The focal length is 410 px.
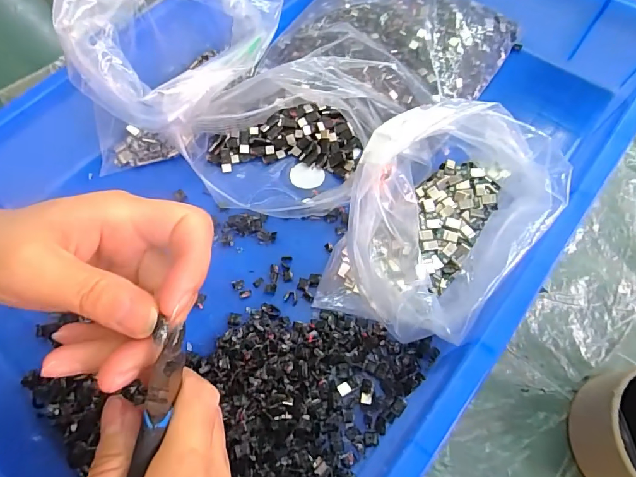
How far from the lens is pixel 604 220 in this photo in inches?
13.03

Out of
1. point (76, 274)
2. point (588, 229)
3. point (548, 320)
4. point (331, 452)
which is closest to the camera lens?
point (76, 274)

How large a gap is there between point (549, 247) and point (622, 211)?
144 mm

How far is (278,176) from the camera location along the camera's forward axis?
1.171ft

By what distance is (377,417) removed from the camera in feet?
0.881

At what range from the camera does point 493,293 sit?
23.8 cm

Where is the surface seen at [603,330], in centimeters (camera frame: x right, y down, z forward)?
(20.6, 6.7, 29.7)

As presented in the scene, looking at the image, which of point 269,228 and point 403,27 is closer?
point 269,228

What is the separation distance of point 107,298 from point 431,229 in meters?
0.230

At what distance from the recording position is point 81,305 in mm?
158

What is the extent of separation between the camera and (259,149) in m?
0.360

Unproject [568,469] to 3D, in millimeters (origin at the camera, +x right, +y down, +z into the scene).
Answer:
(158, 146, 259)

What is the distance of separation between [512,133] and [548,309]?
12.9cm

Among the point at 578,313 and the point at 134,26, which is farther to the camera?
the point at 134,26

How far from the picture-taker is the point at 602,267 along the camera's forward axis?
316mm

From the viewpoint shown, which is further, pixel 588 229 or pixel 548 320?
pixel 588 229

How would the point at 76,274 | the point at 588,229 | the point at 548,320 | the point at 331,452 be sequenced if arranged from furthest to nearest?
the point at 588,229 > the point at 548,320 > the point at 331,452 > the point at 76,274

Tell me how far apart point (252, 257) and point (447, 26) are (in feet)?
0.929

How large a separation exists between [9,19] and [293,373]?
8.347 ft

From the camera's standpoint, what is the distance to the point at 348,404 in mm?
271

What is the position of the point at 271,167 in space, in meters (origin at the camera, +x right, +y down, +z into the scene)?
(-0.041, -0.062, 0.359)

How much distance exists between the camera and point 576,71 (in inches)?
15.98

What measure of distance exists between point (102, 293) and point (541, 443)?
275 mm
